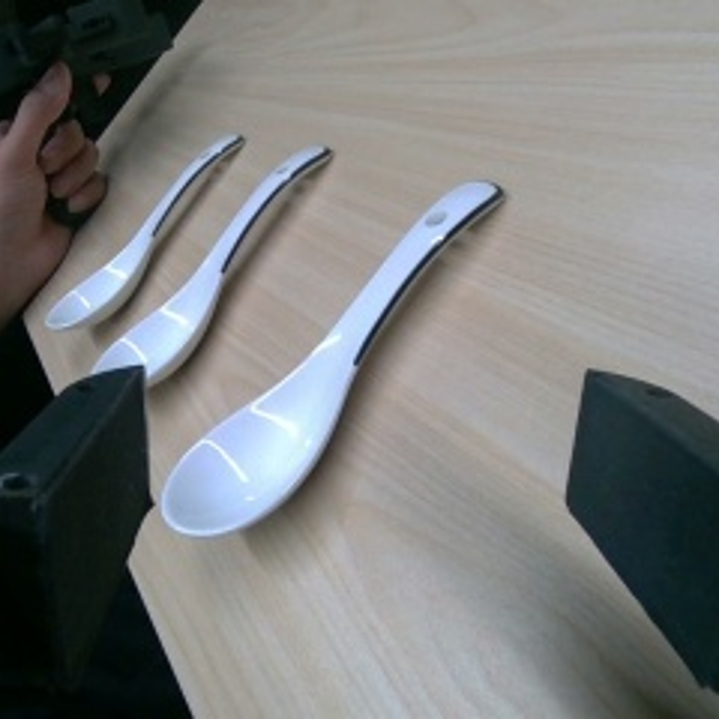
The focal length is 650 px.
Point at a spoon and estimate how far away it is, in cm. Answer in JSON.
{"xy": [97, 298], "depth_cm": 31.5}
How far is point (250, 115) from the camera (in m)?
0.344
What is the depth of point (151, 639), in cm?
19.9
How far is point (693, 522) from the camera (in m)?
0.072
